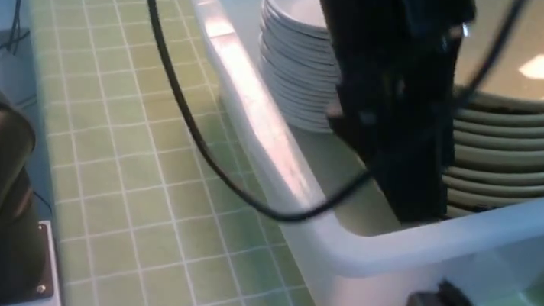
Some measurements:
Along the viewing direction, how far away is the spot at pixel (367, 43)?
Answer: Approximately 35.2 centimeters
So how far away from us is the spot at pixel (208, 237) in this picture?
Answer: Approximately 64.1 centimeters
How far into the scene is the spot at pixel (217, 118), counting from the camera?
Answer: Approximately 76.7 centimeters
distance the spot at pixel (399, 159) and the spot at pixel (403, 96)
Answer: Approximately 3.8 centimeters
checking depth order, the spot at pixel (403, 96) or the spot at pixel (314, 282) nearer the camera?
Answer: The spot at pixel (403, 96)
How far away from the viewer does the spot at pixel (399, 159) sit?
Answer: Approximately 37.8 centimeters
